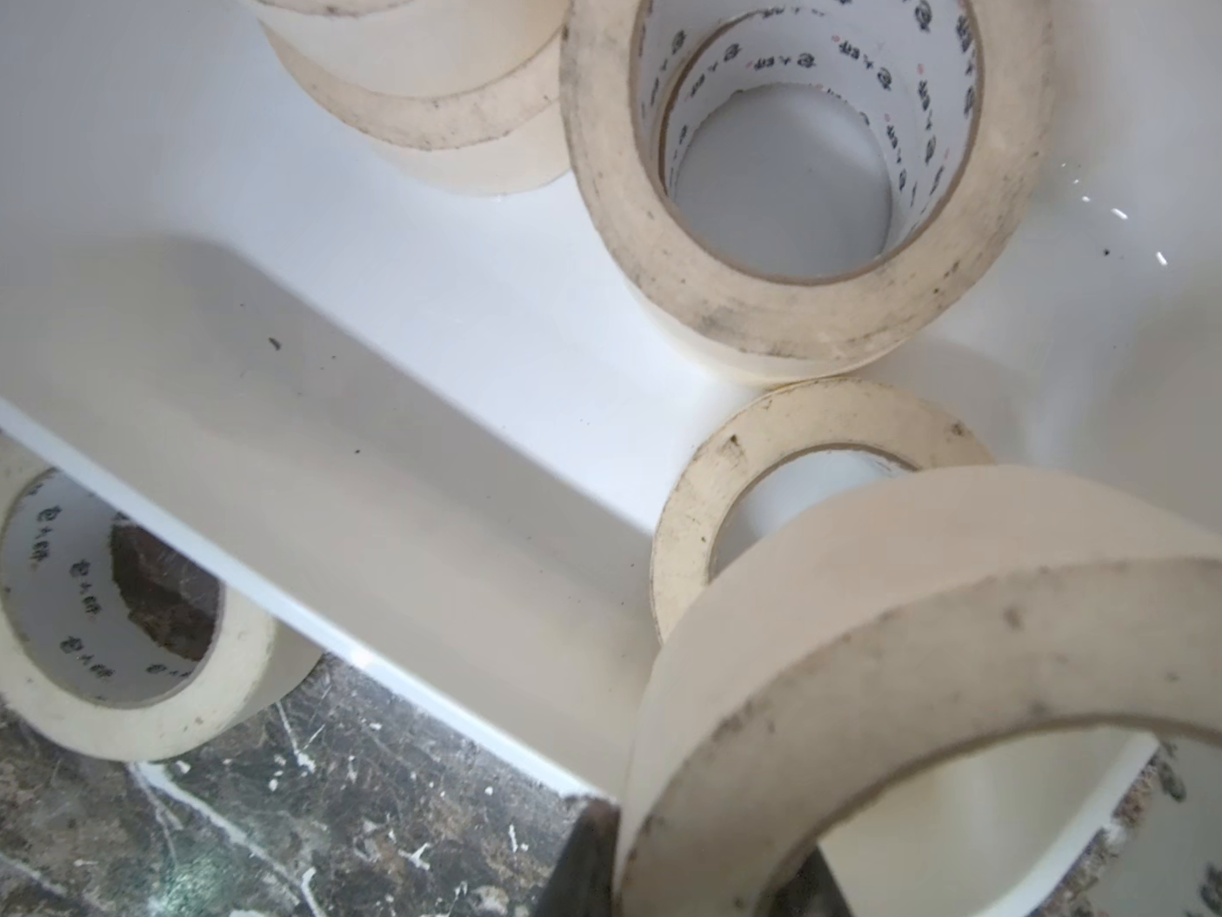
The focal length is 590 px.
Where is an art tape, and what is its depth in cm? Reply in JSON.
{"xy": [932, 54], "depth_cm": 14.6}
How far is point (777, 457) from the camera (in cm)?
17.5
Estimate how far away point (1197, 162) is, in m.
0.173
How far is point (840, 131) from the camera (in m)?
0.200
